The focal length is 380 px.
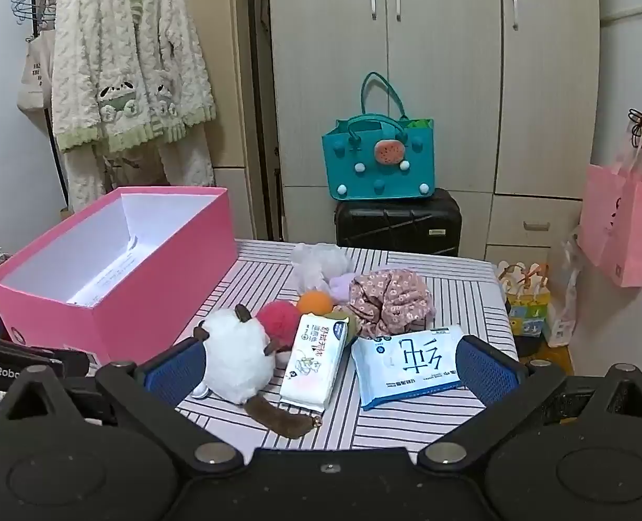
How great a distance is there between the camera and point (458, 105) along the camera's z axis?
106.2cm

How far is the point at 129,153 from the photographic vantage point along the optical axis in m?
1.380

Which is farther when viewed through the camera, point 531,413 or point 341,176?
point 341,176

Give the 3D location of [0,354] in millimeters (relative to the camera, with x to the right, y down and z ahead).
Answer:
(-158, 47, 140)

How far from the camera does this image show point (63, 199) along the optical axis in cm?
141.9

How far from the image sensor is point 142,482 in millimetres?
47

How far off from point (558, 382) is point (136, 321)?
1.161 ft

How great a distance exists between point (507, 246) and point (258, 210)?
950 mm

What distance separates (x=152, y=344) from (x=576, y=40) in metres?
1.323

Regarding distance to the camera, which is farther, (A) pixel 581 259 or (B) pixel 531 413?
(A) pixel 581 259

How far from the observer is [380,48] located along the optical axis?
102.0 centimetres

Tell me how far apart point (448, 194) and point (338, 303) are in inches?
31.80

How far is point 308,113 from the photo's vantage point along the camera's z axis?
115.1 centimetres

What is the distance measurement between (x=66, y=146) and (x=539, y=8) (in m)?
1.396

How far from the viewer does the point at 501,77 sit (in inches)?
38.96

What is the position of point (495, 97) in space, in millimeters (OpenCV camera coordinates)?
(528, -491, 1024)

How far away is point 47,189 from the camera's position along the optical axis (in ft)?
4.379

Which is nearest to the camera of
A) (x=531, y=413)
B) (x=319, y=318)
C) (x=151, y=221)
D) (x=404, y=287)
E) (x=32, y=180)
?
(x=531, y=413)

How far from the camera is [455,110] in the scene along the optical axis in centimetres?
107.2

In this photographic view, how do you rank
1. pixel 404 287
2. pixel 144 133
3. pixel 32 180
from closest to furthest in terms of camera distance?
pixel 404 287 < pixel 144 133 < pixel 32 180

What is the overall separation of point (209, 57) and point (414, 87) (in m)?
0.719

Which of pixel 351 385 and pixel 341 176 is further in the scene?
pixel 341 176

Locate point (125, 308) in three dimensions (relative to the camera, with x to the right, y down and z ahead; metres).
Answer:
(-0.178, 0.044, 0.322)
